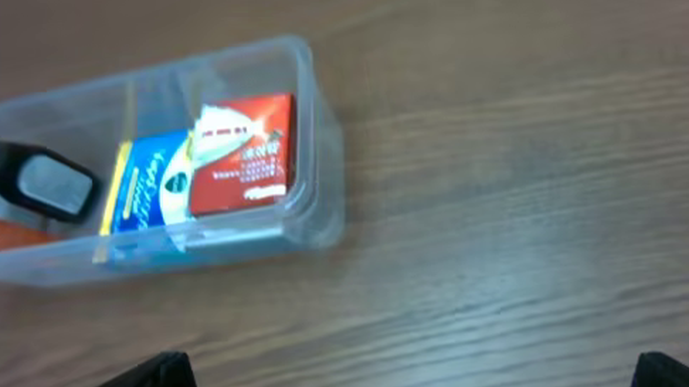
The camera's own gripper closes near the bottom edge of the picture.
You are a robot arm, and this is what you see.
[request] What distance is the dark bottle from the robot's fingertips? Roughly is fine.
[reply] 419 mm
